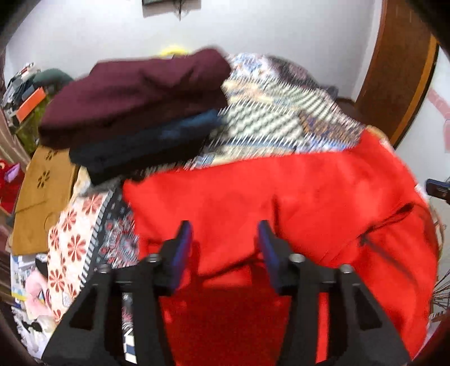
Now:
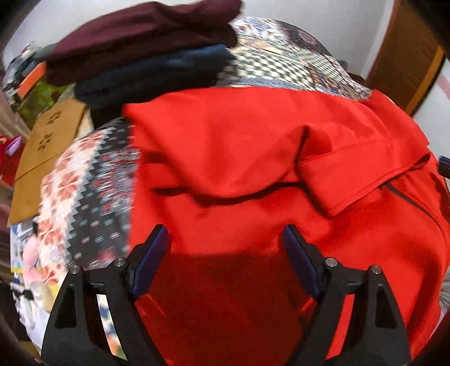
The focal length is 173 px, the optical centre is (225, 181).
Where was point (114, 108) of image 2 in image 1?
[110, 170]
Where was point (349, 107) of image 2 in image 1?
[337, 167]
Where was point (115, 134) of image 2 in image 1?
[114, 200]
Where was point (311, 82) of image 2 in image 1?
[301, 132]
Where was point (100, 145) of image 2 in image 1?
[102, 212]
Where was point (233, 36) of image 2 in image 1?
[224, 99]
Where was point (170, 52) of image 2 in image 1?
[162, 124]
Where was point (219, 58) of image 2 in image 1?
[211, 126]
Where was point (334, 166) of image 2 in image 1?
[313, 246]
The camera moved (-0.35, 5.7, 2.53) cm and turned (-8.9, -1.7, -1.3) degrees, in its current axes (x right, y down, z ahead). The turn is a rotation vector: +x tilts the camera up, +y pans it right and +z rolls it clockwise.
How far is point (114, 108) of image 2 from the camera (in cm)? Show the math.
Same point in image 1: (110, 170)
Lens distortion: too large to triangulate
Depth ≈ 21.7 cm
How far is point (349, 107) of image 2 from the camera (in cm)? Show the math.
Same point in image 1: (337, 167)
Lens distortion: too large to triangulate
Depth ≈ 19.0 cm
